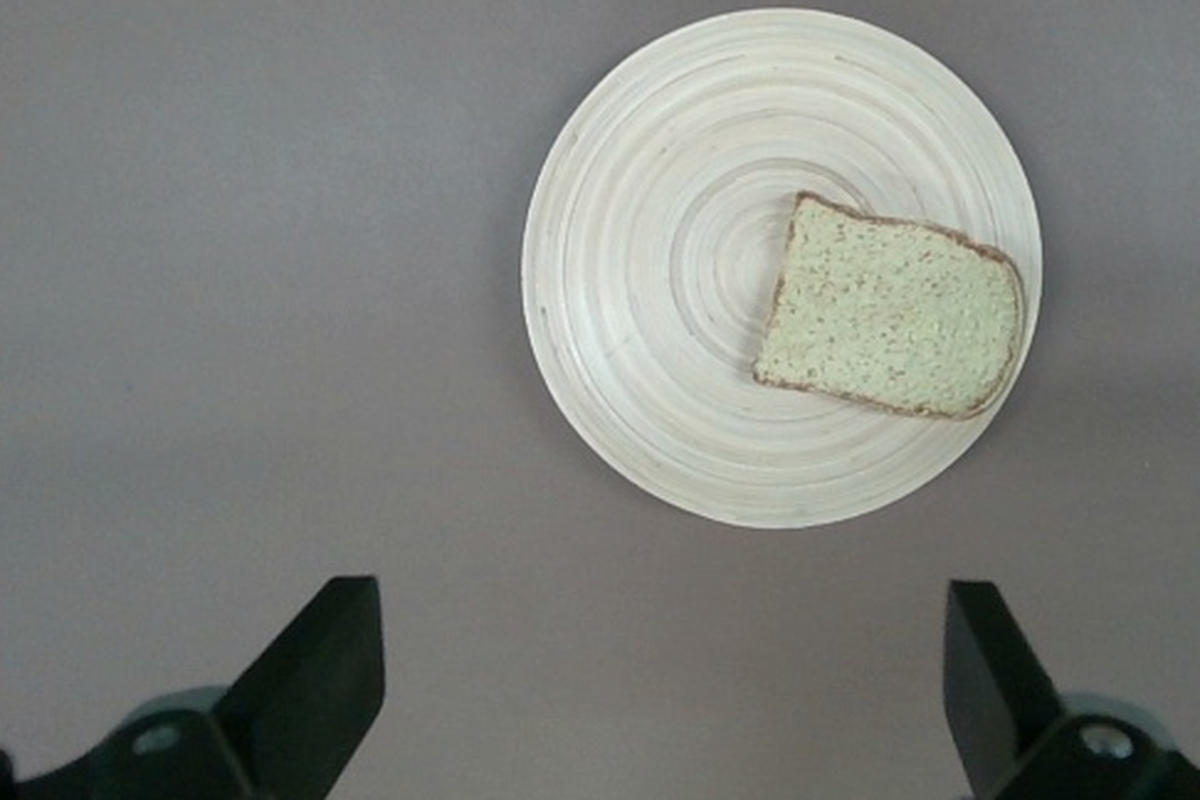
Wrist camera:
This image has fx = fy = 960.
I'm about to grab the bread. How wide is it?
~0.142 m

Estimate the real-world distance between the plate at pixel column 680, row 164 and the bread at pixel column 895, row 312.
~0.154 m

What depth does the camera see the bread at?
~0.556 m

